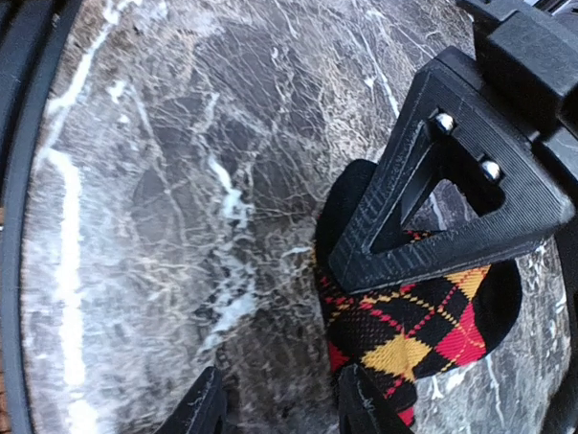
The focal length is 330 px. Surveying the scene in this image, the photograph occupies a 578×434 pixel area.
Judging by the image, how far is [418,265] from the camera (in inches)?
3.81

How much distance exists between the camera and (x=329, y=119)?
0.164 meters

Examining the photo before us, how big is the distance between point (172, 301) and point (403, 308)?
93mm

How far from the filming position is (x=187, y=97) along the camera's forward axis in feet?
0.451

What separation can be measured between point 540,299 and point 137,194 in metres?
0.275

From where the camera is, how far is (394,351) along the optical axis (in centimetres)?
10.5

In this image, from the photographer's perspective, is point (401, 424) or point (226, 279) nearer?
point (401, 424)

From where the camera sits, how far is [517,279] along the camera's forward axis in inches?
6.75

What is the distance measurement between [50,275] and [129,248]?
1.30 inches

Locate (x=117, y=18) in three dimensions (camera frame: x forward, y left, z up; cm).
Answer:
(13.6, 9.1, 10.6)

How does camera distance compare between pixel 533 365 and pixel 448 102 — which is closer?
pixel 448 102

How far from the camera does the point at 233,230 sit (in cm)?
12.8

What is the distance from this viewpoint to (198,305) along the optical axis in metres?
0.114

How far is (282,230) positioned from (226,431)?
0.274 ft

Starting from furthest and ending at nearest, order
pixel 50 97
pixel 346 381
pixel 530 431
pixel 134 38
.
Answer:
1. pixel 530 431
2. pixel 134 38
3. pixel 50 97
4. pixel 346 381

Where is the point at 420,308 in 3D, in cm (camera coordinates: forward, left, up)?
(13.4, -5.8, -4.1)

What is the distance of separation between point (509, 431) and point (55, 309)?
0.861 feet

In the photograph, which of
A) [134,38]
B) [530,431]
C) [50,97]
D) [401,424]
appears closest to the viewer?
[401,424]

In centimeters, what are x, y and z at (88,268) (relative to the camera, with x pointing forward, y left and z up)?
(10.3, 7.3, -1.9)

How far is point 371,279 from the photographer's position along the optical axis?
10.6 cm

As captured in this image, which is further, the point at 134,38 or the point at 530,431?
the point at 530,431

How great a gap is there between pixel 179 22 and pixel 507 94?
0.521 feet

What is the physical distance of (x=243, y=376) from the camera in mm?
112
